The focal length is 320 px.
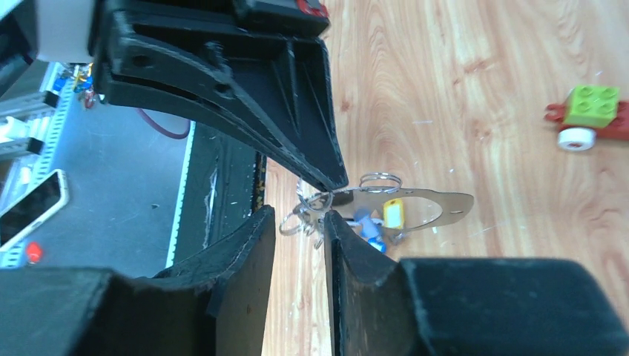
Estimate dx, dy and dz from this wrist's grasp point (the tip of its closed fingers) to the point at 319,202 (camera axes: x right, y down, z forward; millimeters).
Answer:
(11, -3, 35)

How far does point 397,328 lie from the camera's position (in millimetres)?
39

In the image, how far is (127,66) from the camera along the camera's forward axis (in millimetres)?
119

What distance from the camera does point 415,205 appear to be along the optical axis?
14.22 inches

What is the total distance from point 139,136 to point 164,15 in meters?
0.50

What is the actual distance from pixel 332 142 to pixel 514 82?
308mm

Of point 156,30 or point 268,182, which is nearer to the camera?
point 156,30

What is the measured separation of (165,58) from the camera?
11.9 centimetres

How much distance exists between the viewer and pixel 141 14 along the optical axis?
11.5cm

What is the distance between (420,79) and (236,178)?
28.5cm

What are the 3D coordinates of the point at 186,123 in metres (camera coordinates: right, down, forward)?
(-0.207, -0.087, 0.527)

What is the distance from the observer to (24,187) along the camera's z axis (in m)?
0.63

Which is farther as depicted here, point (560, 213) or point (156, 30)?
point (560, 213)

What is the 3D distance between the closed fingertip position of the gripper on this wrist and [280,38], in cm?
8.5

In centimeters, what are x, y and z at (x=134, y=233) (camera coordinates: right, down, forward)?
(-27.3, 8.8, 49.0)

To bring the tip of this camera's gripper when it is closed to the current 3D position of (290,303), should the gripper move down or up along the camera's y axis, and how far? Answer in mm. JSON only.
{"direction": "down", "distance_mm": 132}

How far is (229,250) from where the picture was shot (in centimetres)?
9.3

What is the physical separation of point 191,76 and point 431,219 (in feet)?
0.96

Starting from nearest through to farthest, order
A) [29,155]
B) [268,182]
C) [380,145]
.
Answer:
[380,145] < [268,182] < [29,155]

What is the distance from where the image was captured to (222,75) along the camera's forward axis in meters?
0.13

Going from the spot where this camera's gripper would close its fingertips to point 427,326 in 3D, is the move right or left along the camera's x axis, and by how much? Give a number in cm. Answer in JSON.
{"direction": "right", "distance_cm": 1.7}

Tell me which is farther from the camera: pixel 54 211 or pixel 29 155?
pixel 29 155

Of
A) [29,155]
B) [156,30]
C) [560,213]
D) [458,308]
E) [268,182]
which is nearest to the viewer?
[458,308]

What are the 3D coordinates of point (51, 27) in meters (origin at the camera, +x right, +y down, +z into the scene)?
(-0.102, -0.058, 0.124)

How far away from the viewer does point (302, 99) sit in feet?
0.56

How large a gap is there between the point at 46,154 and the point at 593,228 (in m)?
0.88
